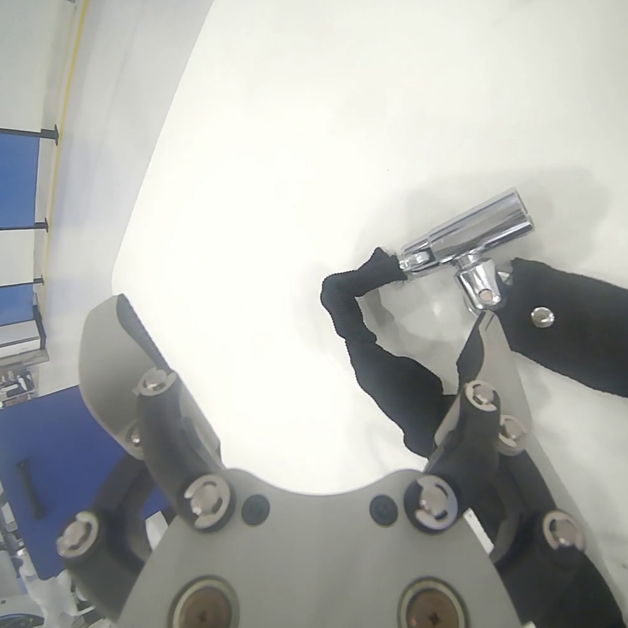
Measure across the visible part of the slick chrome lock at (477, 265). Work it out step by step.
Real size ≈ 3.9 cm
Edge pixels: (453, 219), (498, 306)
Size in pixels = √((498 − 453)² + (306 − 219)²) = 98 px
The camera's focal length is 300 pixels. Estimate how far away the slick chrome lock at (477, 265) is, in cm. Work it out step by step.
Distance from the camera = focal length × real size ÷ size in pixels = 300 × 3.9 ÷ 98 = 11.9 cm
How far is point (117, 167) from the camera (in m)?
1.928
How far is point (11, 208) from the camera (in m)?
3.167
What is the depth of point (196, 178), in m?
0.253
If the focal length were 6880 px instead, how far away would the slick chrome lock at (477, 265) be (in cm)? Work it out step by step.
Distance from the camera = focal length × real size ÷ size in pixels = 6880 × 3.9 ÷ 98 = 273.8 cm
